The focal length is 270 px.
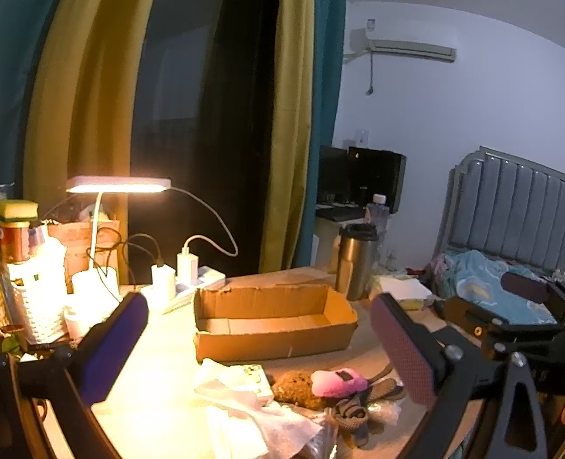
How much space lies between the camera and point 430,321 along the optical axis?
51.5cm

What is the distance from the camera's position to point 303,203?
1220 millimetres

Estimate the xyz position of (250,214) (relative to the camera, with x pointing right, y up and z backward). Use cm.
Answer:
(-14.5, 6.9, -121.6)

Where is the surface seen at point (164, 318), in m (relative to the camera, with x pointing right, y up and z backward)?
(-0.217, -0.168, -0.443)

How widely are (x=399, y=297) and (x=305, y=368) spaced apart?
27.8cm

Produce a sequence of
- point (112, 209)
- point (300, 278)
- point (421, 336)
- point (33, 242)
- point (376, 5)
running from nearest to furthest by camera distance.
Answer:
point (421, 336) < point (33, 242) < point (112, 209) < point (300, 278) < point (376, 5)

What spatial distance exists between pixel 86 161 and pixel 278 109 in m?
0.765

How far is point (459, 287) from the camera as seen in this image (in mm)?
1217

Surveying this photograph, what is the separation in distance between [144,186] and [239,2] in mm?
1311

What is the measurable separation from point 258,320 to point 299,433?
272 millimetres

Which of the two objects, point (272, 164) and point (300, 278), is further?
point (272, 164)

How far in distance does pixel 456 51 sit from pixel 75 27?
248.2cm

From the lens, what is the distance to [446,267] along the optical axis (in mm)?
1591

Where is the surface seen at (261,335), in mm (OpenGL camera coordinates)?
(-27, -149, -355)

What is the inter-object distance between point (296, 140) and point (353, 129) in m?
1.298

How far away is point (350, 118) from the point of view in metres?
2.131

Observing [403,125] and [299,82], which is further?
[403,125]

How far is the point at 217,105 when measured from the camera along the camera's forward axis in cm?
109.3

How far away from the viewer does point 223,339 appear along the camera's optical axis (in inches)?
13.51

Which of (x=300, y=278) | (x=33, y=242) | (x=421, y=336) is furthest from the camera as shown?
(x=300, y=278)

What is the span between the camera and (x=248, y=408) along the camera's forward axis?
0.241m

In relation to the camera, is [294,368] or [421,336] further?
[294,368]

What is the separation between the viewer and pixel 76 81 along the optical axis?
0.356 m
